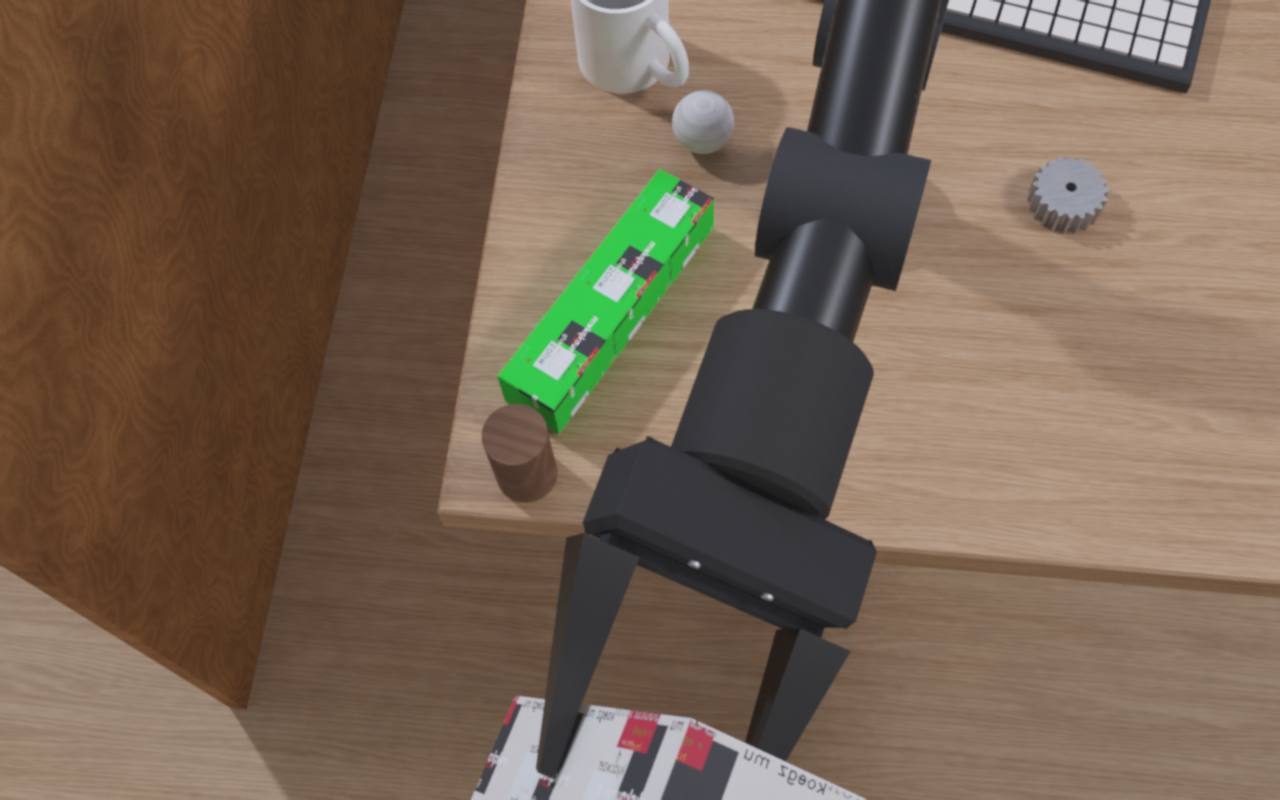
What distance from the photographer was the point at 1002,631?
1.514m

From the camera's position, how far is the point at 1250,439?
81.6cm

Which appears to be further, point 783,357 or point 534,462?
point 534,462

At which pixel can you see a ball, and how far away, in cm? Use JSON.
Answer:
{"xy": [703, 122], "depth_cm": 88.4}

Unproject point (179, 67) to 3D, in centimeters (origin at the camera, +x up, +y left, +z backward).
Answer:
(30.7, 42.6, -120.8)

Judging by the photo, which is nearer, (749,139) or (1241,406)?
(1241,406)

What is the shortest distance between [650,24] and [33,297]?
51.1 centimetres

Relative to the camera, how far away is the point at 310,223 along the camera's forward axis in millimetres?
1599

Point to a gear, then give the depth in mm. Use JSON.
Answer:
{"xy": [1067, 195], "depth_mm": 871}

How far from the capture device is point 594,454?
828 mm

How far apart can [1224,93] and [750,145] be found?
1.108ft

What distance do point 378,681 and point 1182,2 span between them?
42.93 inches

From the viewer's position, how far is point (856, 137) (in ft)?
1.856

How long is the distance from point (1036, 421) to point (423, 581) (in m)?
0.920

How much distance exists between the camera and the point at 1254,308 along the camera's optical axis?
85.3 cm

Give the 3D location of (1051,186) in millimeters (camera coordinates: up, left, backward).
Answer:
(143, -275, -875)

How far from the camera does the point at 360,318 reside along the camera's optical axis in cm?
171.7

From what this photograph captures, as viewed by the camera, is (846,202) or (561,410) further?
(561,410)

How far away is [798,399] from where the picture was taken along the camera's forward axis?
52.1 cm
